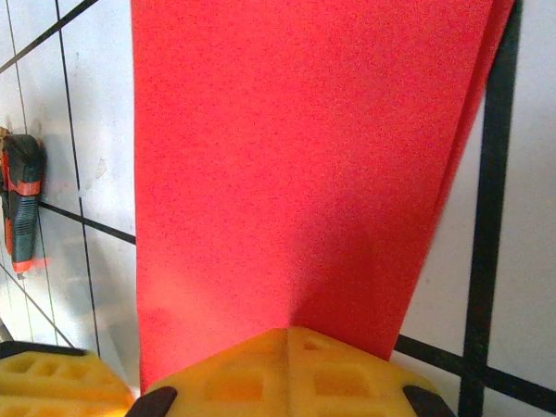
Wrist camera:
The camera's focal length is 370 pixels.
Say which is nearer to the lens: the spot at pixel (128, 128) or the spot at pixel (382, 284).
The spot at pixel (382, 284).
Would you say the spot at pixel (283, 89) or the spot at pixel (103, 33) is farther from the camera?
The spot at pixel (103, 33).
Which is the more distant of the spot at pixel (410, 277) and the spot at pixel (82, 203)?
The spot at pixel (82, 203).
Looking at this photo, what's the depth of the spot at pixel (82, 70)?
17.2 cm.
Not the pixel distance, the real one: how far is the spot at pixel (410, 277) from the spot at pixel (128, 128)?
12.2 cm.
